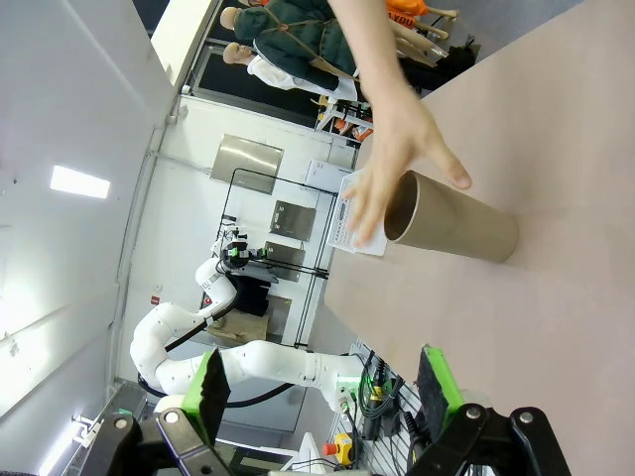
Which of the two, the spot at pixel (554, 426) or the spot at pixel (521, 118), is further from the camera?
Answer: the spot at pixel (521, 118)
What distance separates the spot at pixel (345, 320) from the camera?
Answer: 37.9 in
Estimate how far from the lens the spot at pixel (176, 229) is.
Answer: 158.1 in
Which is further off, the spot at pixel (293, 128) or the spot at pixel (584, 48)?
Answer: the spot at pixel (293, 128)
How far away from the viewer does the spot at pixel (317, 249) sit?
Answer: 170.3 in
